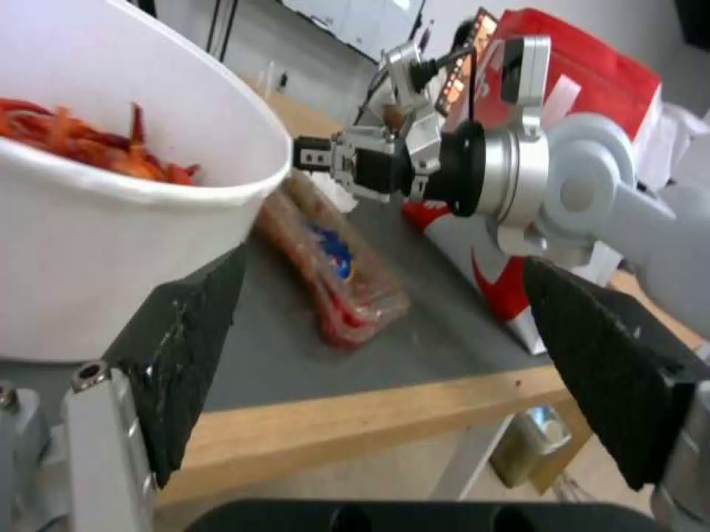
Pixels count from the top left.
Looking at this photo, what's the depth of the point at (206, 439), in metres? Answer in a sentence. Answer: Along the camera's viewing axis, the point at (206, 439) is 0.189 metres out.
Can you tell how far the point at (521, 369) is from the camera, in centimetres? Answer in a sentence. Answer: From where the picture was taken, the point at (521, 369) is about 44.0 centimetres away.
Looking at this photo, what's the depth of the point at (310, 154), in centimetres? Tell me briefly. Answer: The point at (310, 154) is at a depth of 31.8 centimetres.
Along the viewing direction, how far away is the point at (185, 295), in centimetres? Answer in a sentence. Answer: The z-distance from the camera to the point at (185, 295) is 9.3 centimetres.
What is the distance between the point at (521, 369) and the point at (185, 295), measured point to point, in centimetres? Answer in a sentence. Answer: In the real scene, the point at (521, 369) and the point at (185, 295) are separated by 43.7 centimetres, point to point.
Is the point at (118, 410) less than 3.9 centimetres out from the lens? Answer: no
